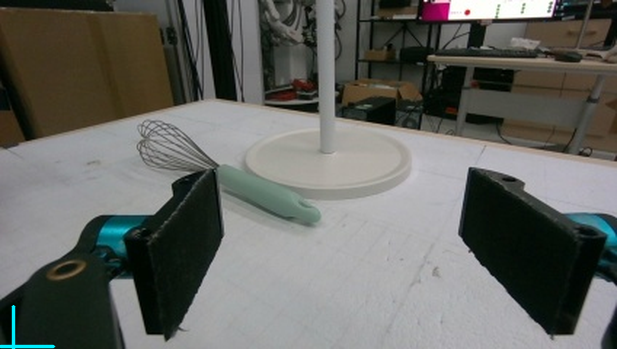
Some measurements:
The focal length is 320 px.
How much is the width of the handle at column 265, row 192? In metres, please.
0.023 meters
